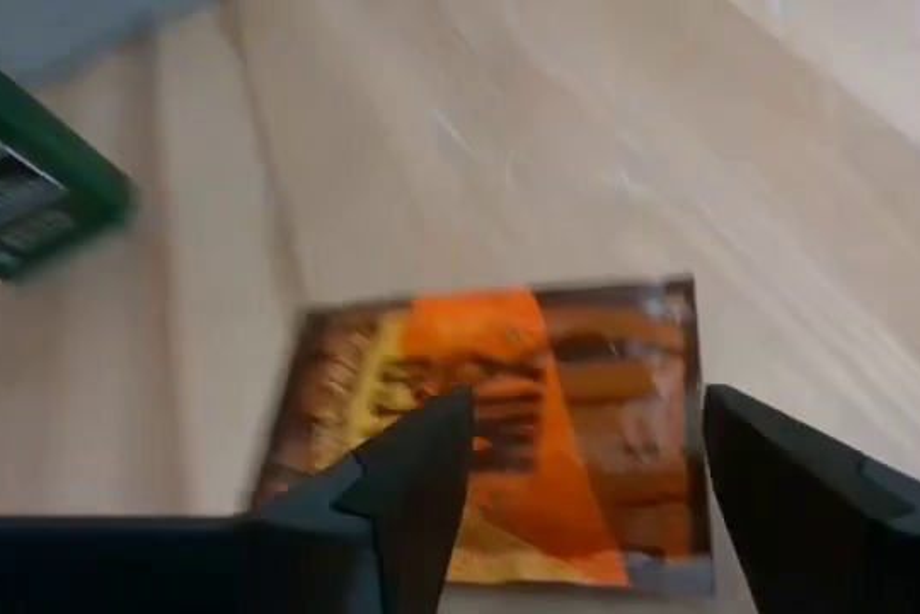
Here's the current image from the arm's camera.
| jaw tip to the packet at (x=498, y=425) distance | 3 cm |
